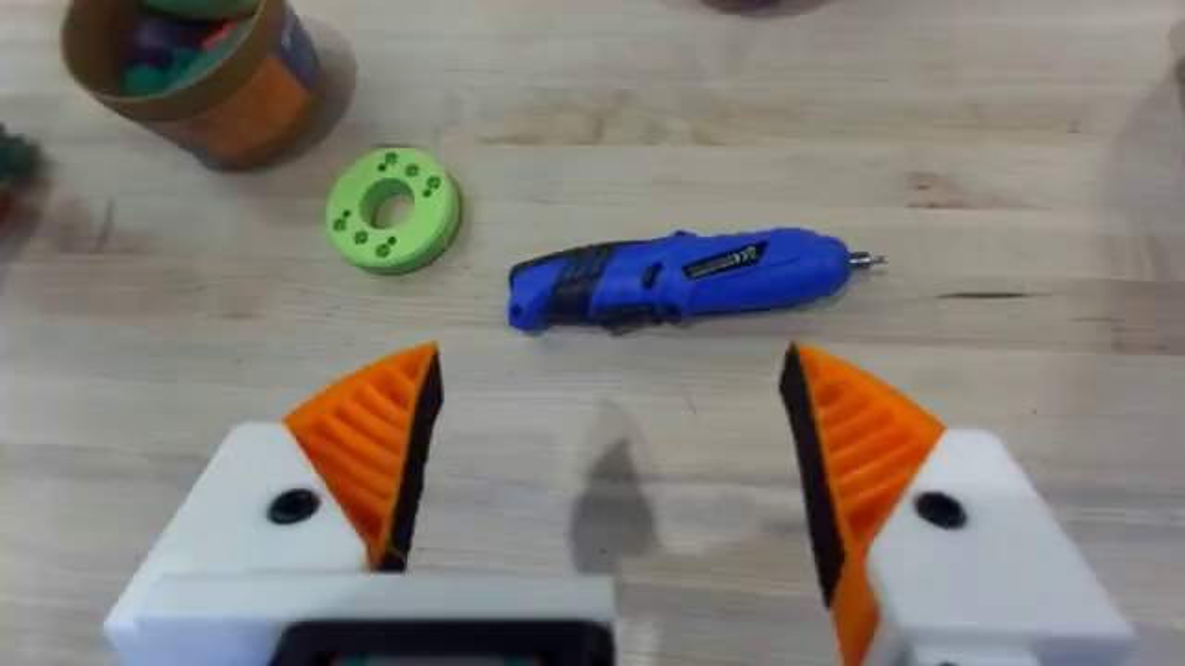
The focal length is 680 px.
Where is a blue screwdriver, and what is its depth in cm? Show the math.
Location: (632, 283)
Opposite edges: (509, 297), (867, 252)
Apparent span = √((867 - 509)² + (297 - 252)²) = 361 px
Actual span ≈ 22.2 cm
Depth = focal length · actual span / apparent span = 680 · 22.2 / 361 = 41.8 cm
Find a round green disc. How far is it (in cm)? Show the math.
Location: (397, 172)
Opposite edges: (347, 258), (440, 165)
Apparent span = √((440 - 347)² + (258 - 165)²) = 132 px
Actual span ≈ 8.7 cm
Depth = focal length · actual span / apparent span = 680 · 8.7 / 132 = 44.8 cm
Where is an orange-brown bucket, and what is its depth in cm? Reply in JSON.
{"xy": [232, 117], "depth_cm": 43.8}
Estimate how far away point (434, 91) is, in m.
0.503
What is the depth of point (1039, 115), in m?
0.444
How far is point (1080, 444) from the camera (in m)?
0.380
